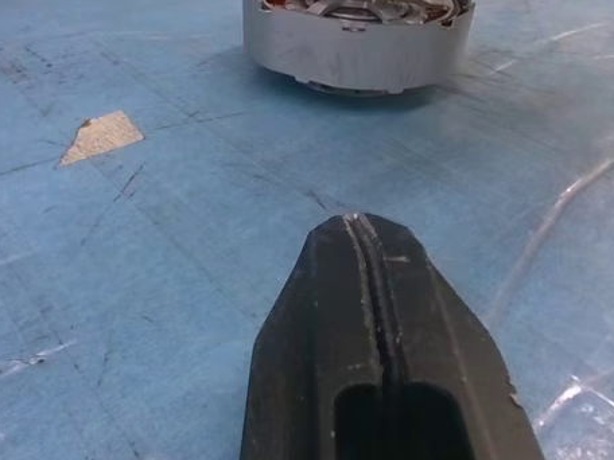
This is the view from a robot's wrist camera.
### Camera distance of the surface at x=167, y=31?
26.2 cm.

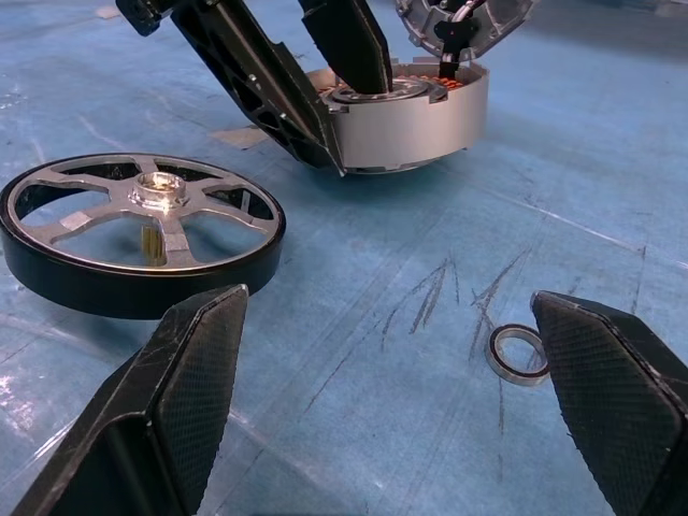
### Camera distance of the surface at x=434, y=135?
16.7 cm.

